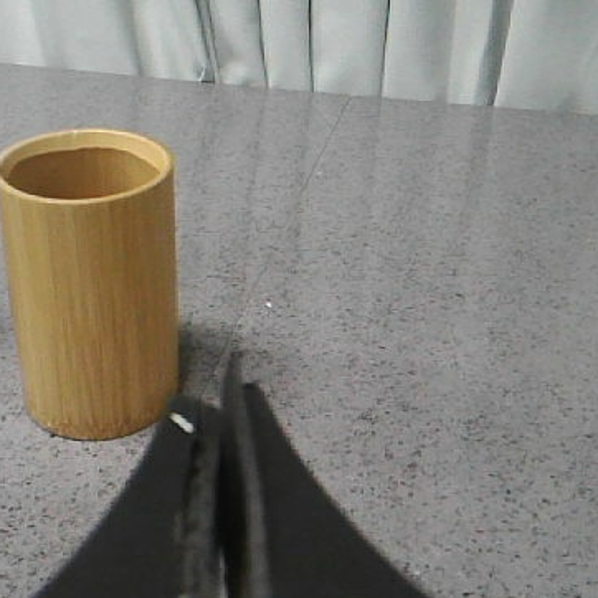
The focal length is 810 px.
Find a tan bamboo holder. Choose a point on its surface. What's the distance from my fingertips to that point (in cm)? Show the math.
Where the fingertips would meet: pixel (222, 455), depth ≈ 11.7 cm
Tan bamboo holder: pixel (80, 309), depth ≈ 35.7 cm
Ahead = object depth - fingertip depth = 35.7 - 11.7 = 24.0 cm
Right of the fingertips ≈ -5.6 cm
Down from the fingertips ≈ 0.2 cm
Total distance = √(ahead² + right² + down²) = √(24.0² + (-5.6)² + 0.2²) = 24.6 cm
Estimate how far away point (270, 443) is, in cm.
9.6
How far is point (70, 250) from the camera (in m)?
0.343
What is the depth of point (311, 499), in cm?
8.4
